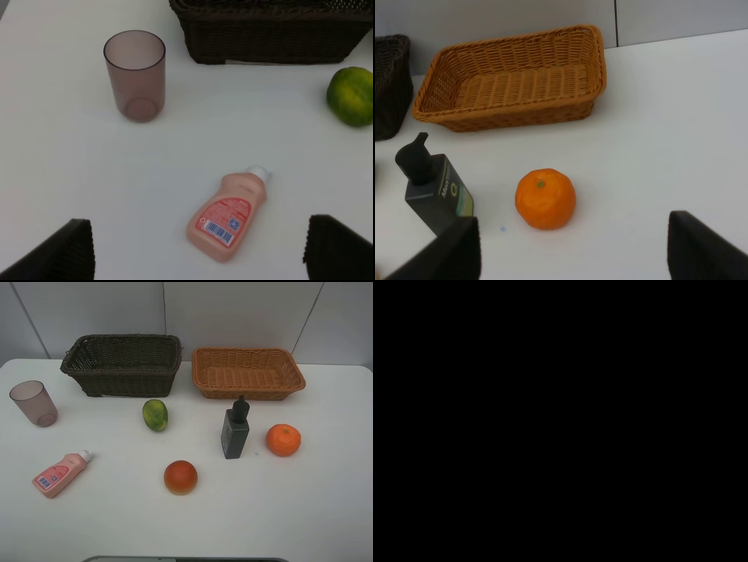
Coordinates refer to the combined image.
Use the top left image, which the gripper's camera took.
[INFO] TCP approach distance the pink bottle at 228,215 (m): 0.201
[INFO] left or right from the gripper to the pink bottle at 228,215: right
